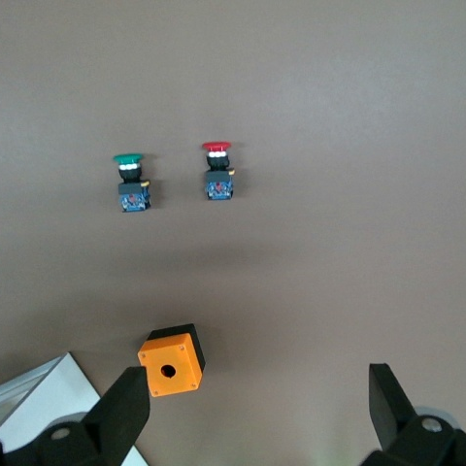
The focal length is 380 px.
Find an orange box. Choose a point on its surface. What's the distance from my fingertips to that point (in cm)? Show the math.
Where the fingertips would meet: pixel (259, 371), depth ≈ 16.4 cm
Orange box: pixel (170, 354), depth ≈ 54.4 cm
Ahead = object depth − fingertip depth = 54.4 − 16.4 = 38.0 cm
Right of the fingertips ≈ -15.4 cm
Down from the fingertips ≈ 11.5 cm
Straight-line distance = √(ahead² + right² + down²) = √(38.0² + (-15.4)² + 11.5²) = 42.6 cm
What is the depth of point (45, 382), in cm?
52.9
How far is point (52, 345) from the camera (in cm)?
60.5
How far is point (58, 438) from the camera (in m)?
0.101
